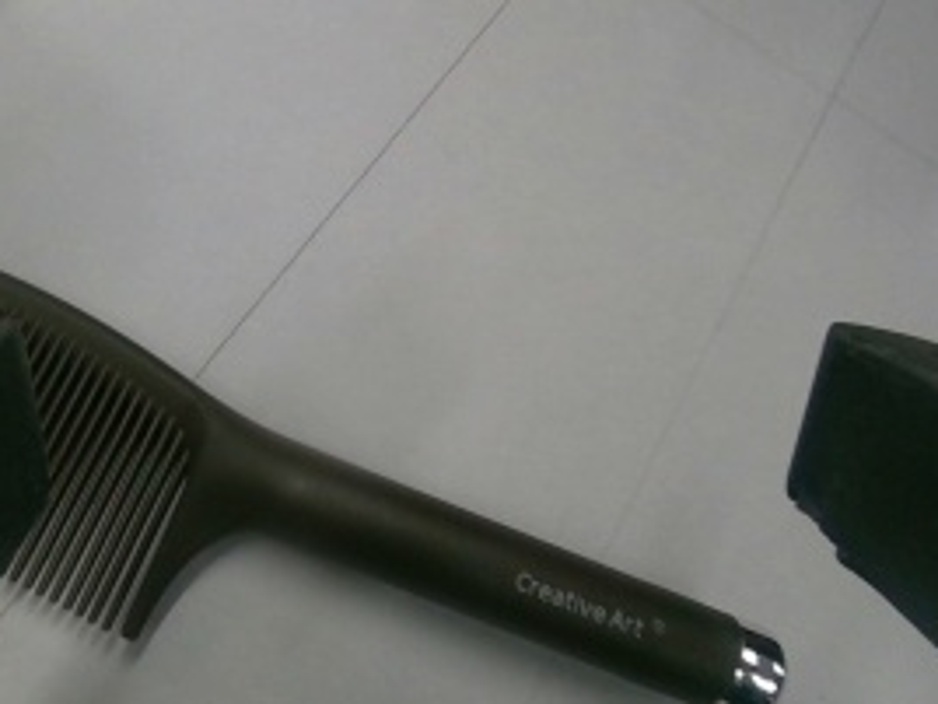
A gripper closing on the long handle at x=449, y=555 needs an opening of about 1.7 cm.
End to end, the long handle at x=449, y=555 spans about 9.9 cm.
